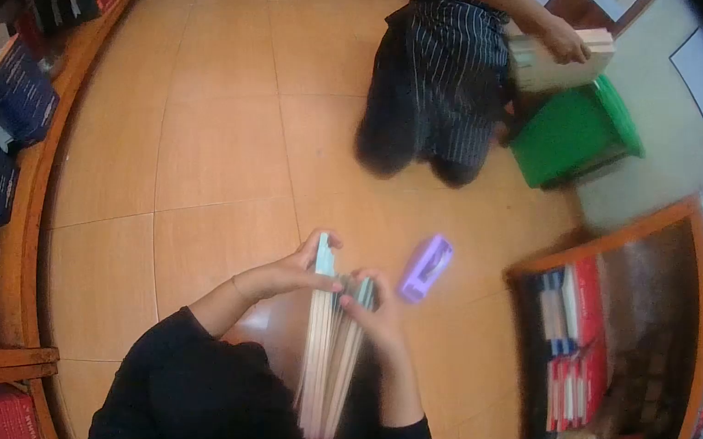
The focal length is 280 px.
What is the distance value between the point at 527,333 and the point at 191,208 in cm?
112.4

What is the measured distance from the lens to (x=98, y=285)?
1.642 ft

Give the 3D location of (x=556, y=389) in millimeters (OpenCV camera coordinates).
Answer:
(714, 541, 627)

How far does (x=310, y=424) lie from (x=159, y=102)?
1.040 metres

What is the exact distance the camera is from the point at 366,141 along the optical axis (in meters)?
0.800

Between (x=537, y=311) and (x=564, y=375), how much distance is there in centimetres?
26.3

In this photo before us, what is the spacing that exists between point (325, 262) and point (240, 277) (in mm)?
120

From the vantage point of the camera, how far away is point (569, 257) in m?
0.707

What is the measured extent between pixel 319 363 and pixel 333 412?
76mm

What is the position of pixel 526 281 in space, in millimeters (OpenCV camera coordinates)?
(591, 194, 797)

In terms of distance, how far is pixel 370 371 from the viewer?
38.1 centimetres

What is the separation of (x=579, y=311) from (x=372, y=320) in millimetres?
755

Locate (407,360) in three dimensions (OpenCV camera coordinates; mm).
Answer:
(81, 193, 352)

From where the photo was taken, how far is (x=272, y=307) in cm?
64.4

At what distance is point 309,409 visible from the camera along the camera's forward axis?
11.94 inches

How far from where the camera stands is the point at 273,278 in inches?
14.40

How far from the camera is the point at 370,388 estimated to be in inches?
14.63

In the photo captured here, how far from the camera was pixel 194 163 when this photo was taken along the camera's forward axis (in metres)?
0.725
